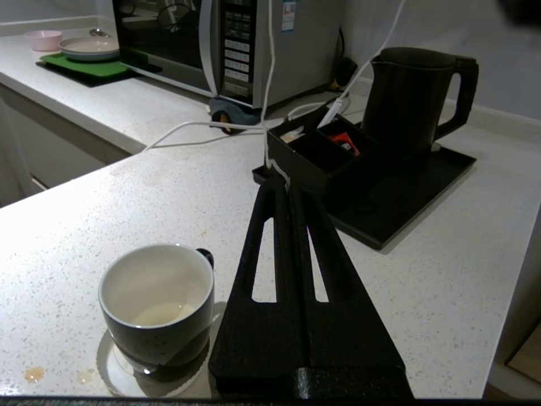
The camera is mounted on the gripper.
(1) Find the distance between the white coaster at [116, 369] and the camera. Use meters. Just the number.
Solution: 0.324
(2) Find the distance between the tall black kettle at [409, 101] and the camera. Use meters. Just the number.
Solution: 0.594
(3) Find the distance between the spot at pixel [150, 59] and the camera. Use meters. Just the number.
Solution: 0.917
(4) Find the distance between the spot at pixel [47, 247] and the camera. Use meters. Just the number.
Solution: 0.441
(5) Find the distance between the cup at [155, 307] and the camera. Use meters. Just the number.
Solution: 0.341
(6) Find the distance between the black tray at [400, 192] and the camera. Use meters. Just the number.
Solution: 0.593
